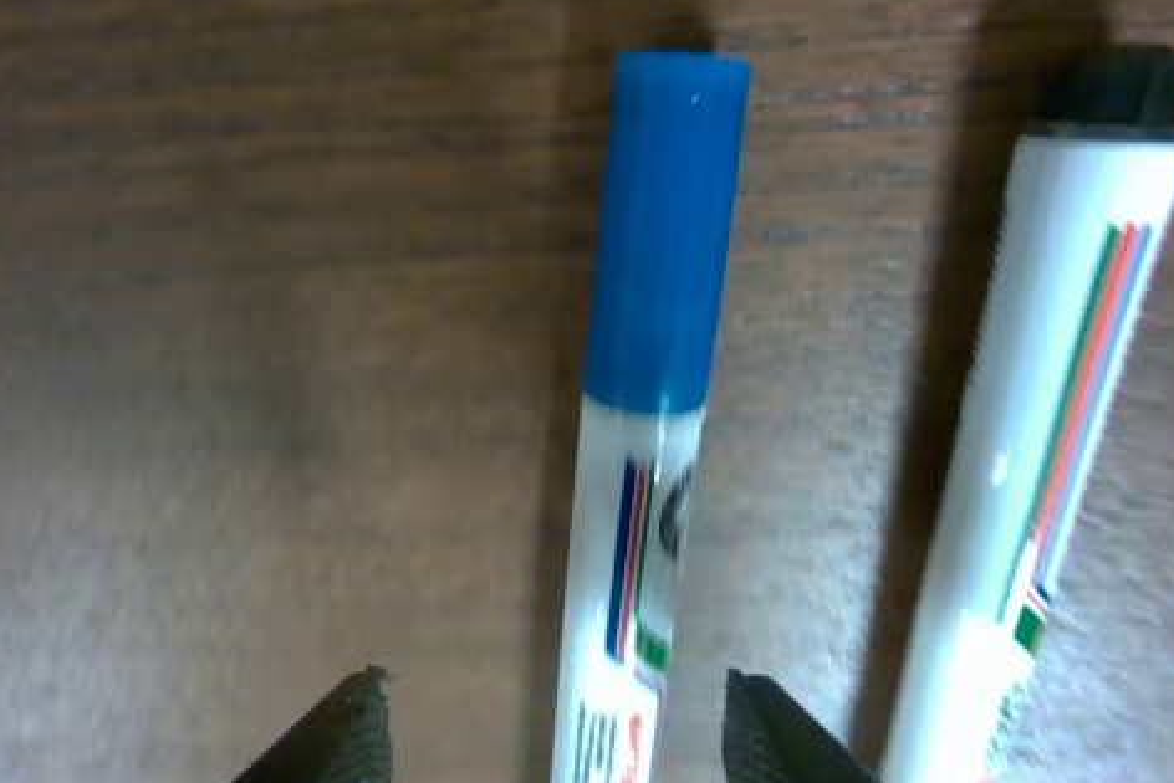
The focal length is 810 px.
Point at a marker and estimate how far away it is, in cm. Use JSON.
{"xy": [677, 88], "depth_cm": 8.2}
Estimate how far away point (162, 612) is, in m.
0.13
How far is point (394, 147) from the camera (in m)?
0.10
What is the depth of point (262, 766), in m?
0.07
